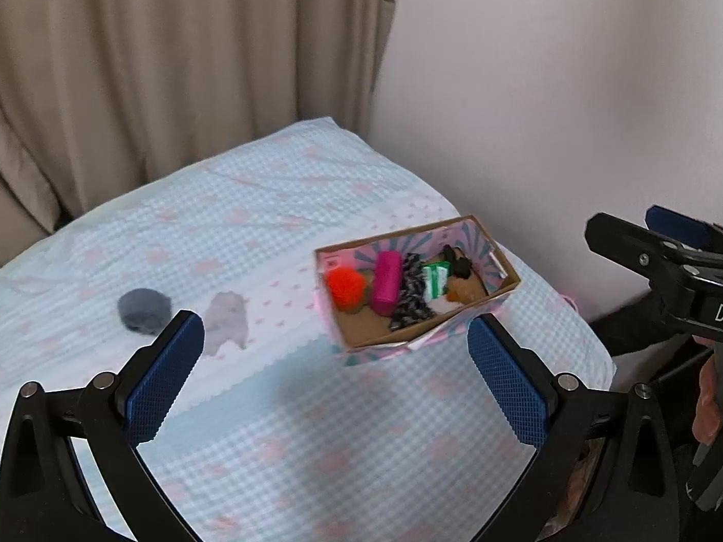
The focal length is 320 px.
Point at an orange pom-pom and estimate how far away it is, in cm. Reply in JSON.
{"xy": [346, 288], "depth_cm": 49.3}
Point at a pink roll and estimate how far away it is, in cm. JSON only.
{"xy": [387, 284], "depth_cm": 49.4}
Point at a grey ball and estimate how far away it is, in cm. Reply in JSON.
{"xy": [144, 311], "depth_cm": 43.2}
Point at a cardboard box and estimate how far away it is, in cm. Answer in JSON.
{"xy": [505, 291], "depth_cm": 45.2}
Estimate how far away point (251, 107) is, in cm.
83.5
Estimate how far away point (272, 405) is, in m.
0.417
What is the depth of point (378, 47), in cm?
83.7
